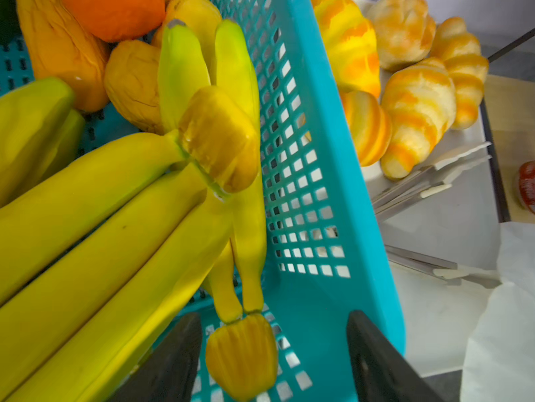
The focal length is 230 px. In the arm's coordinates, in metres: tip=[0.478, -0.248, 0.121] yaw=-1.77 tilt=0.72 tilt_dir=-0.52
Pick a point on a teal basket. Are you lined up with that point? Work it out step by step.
Teal basket: at (313, 194)
Where the gripper would land if lowered straight down: (247, 304)
Gap right in the image: about 0.034 m
Gap up in the image: about 0.060 m
Image right, in the arm's axes = (cos(yaw), sin(yaw)) = (cos(-1.77), sin(-1.77)) = (-0.198, -0.980)
Image up, in the arm's axes = (-sin(yaw), cos(yaw)) = (0.980, -0.198)
Move = gap right * image right + gap up * image up = 0.034 * (-0.198, -0.980) + 0.060 * (0.980, -0.198) = (0.052, -0.045) m
New position = tip + move = (0.478, -0.248) + (0.052, -0.045) = (0.530, -0.293) m
Length of the move = sqrt(0.052^2 + (-0.045)^2) = 0.069 m
Lined up (within 0.02 m)? 0.069 >= 0.02, so no
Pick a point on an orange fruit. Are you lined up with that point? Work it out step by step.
Orange fruit: at (111, 17)
Where the gripper would land if lowered straight down: (247, 304)
Gap right in the image: about -0.093 m
Gap up in the image: about 0.171 m
Image right, in the arm's axes = (cos(yaw), sin(yaw)) = (cos(-1.77), sin(-1.77)) = (-0.198, -0.980)
Image up, in the arm's axes = (-sin(yaw), cos(yaw)) = (0.980, -0.198)
Move = gap right * image right + gap up * image up = -0.093 * (-0.198, -0.980) + 0.171 * (0.980, -0.198) = (0.186, 0.057) m
New position = tip + move = (0.478, -0.248) + (0.186, 0.057) = (0.664, -0.191) m
Length of the move = sqrt(0.186^2 + 0.057^2) = 0.195 m
Lined up (within 0.02 m)? 0.195 >= 0.02, so no
